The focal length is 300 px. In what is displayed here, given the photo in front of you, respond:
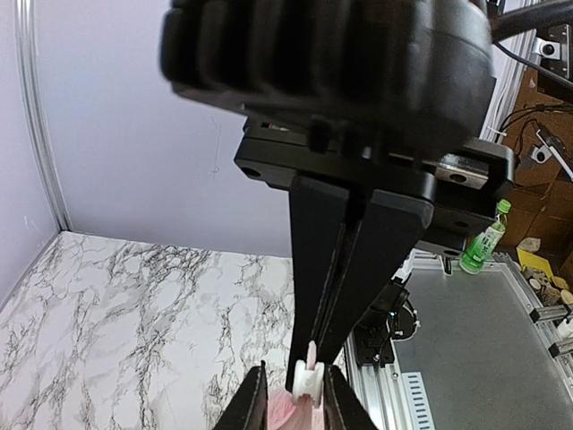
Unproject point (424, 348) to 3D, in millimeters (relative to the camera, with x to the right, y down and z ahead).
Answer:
(252, 241, 502)

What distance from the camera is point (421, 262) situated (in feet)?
2.309

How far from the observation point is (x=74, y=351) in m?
0.399

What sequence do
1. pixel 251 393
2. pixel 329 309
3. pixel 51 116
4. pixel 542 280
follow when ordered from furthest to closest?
pixel 542 280
pixel 51 116
pixel 329 309
pixel 251 393

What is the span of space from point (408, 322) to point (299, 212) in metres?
0.549

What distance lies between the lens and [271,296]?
57.7 centimetres

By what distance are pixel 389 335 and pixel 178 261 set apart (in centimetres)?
45.8

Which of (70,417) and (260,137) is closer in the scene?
(260,137)

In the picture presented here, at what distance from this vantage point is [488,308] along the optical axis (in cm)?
59.1

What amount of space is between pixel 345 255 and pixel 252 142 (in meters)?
0.051

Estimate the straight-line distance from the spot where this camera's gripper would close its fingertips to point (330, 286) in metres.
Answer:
0.034

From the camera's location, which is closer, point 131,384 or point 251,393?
point 251,393

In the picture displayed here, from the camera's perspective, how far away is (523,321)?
559 mm

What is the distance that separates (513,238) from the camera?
2154 mm

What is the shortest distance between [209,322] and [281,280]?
177 millimetres

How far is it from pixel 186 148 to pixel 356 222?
55.1cm

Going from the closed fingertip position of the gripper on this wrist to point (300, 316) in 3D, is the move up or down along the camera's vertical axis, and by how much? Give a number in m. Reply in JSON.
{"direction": "up", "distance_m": 0.021}

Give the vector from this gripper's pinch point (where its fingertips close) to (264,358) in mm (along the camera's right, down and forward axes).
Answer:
(-46, 174, 370)

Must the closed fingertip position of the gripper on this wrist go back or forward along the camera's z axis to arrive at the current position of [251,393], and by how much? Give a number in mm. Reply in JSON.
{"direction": "back", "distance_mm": 19}

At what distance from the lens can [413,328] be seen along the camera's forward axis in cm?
53.7

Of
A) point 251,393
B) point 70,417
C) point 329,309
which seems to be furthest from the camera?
point 70,417

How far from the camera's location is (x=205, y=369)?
430 millimetres

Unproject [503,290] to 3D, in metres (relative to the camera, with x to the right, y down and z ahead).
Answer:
(0.553, 0.182, 0.644)

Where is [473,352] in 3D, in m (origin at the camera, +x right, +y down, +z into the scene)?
(0.363, 0.263, 0.492)

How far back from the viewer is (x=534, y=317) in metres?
0.556

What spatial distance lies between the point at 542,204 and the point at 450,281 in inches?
86.60

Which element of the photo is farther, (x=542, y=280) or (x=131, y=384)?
(x=542, y=280)
